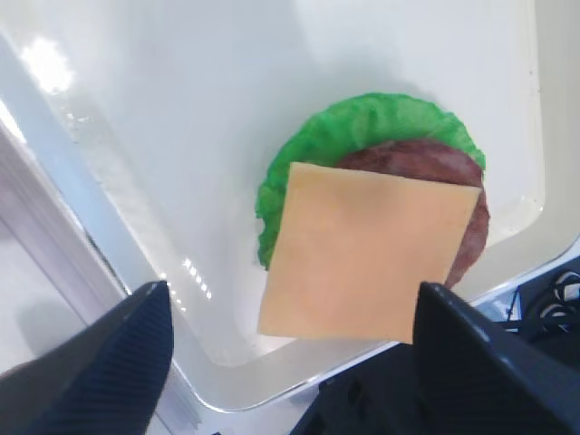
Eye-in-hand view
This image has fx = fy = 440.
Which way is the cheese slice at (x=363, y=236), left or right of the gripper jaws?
right
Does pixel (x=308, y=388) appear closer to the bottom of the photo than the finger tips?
yes
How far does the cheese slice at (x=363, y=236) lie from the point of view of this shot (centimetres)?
roughly 18.4 cm
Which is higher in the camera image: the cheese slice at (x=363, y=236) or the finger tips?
the cheese slice at (x=363, y=236)
